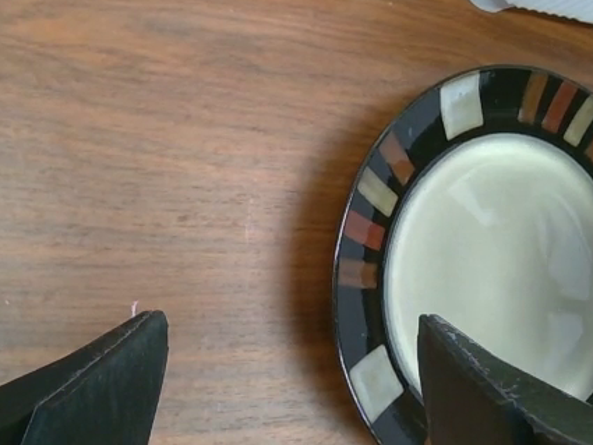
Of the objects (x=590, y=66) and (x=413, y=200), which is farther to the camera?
(x=590, y=66)

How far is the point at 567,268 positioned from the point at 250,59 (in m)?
0.20

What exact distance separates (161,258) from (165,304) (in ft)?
0.07

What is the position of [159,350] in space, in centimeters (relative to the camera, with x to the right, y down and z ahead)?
(-3.6, 3.4, 14.4)

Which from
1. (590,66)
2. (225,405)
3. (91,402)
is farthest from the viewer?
(590,66)

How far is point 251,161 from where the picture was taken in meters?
0.26

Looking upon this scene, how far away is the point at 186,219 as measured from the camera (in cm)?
24.6

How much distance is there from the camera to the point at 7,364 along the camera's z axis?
21.7cm

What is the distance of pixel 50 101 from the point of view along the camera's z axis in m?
0.23

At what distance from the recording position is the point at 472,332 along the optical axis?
10.67 inches

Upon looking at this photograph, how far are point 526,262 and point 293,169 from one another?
0.14m

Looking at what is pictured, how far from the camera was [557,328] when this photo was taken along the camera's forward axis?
0.953 ft

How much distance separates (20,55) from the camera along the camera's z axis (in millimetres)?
227

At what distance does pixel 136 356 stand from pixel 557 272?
0.812 ft

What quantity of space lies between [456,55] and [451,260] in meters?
0.12

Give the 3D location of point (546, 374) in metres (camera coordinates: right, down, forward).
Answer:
(0.135, 0.082, 0.285)

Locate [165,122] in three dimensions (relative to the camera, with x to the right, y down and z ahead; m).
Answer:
(-0.058, -0.045, 0.246)

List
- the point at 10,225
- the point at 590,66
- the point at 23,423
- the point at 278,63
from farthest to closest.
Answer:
the point at 590,66 → the point at 278,63 → the point at 10,225 → the point at 23,423

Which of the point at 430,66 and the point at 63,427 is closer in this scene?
the point at 63,427

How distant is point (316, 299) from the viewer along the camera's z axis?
10.42 inches

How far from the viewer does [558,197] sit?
0.29 metres

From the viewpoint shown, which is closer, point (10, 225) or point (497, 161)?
point (10, 225)

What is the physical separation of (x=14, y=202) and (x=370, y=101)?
0.17 m
